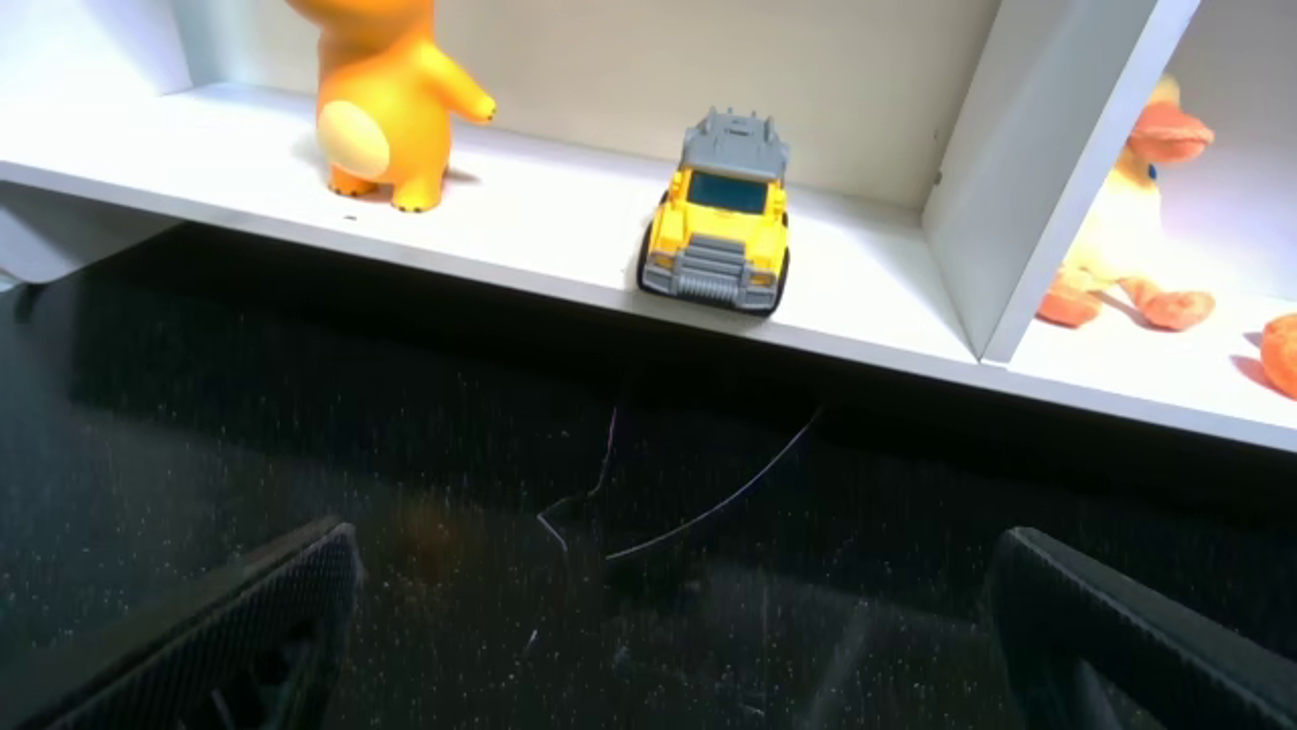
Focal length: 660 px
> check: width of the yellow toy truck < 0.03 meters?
no
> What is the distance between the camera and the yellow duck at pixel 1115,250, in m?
0.326 meters
